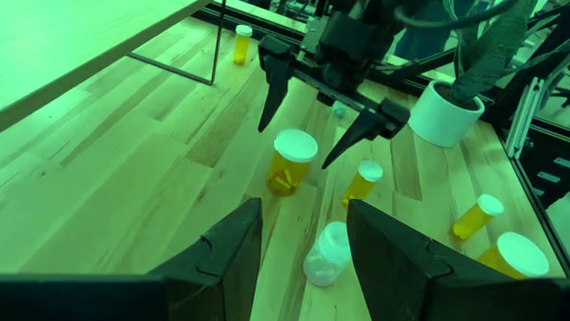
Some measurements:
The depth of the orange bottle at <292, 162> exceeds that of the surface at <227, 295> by 26.4 centimetres.
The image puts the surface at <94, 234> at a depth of 27.2 centimetres.
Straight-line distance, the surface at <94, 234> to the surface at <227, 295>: 26.6 centimetres.
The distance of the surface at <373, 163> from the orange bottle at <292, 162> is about 9.2 centimetres.
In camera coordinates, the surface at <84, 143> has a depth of 34.1 centimetres.
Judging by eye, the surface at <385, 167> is 45.1 centimetres from the camera.
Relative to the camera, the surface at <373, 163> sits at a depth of 34.6 centimetres.
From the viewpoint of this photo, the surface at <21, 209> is 27.1 centimetres away.
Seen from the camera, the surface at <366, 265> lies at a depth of 8.8 centimetres.
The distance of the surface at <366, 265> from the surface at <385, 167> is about 38.3 centimetres.
